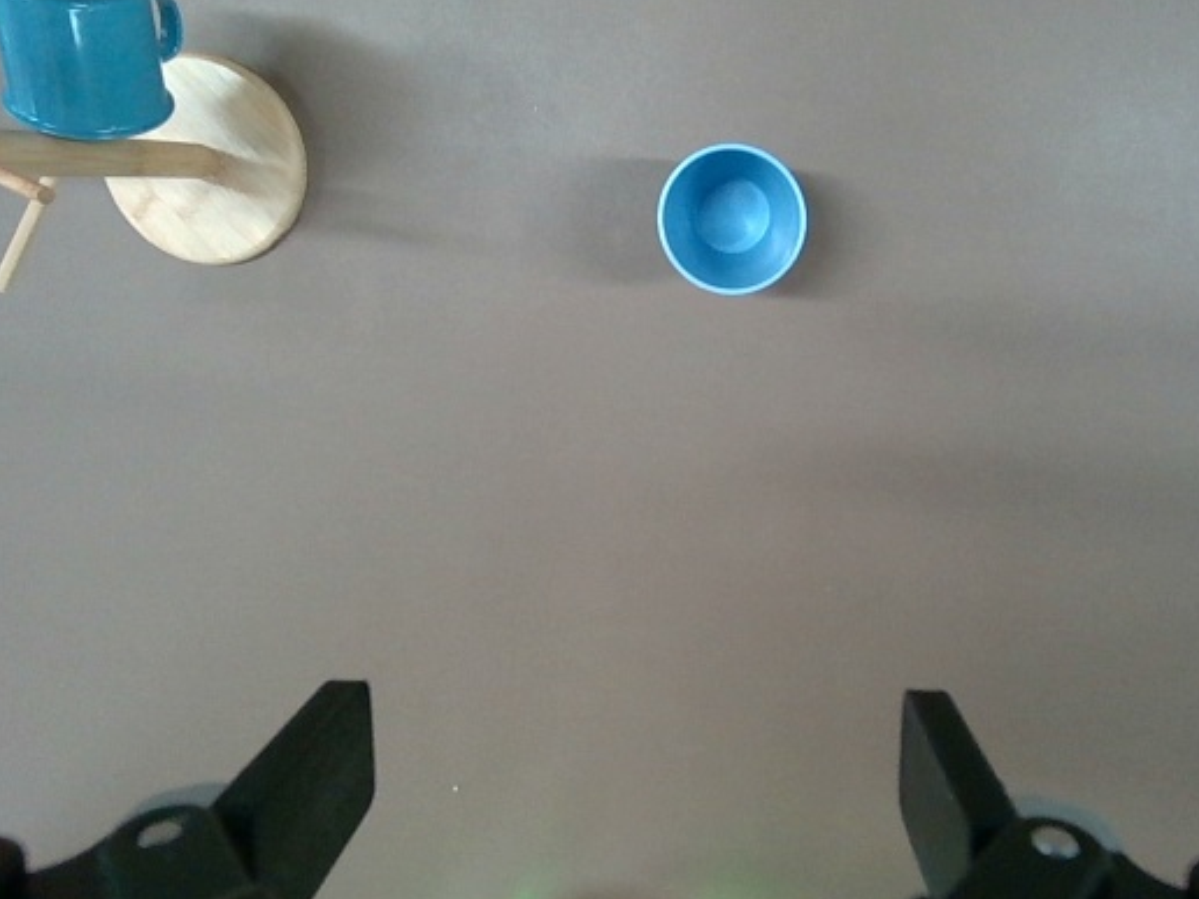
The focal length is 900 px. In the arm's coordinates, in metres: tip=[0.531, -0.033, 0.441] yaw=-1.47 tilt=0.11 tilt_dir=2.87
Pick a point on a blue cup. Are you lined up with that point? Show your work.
Blue cup: pixel (87, 31)
Spot straight below the gripper: (706, 368)
Gap right in the picture ≈ -0.283 m
Gap up in the picture ≈ 0.189 m
Picture right, in the arm's axes = (cos(yaw), sin(yaw)) = (cos(-1.47), sin(-1.47)) = (0.101, -0.995)
Picture up, in the arm's axes = (-sin(yaw), cos(yaw)) = (0.995, 0.101)
Move = gap right * picture right + gap up * picture up = -0.283 * (0.101, -0.995) + 0.189 * (0.995, 0.101) = (0.159, 0.301) m
Target = tip + move = (0.531, -0.033) + (0.159, 0.301) = (0.690, 0.268) m
Distance to move = sqrt(0.159^2 + 0.301^2) = 0.340 m
Lined up (within 0.02 m)? 0.340 >= 0.02, so no
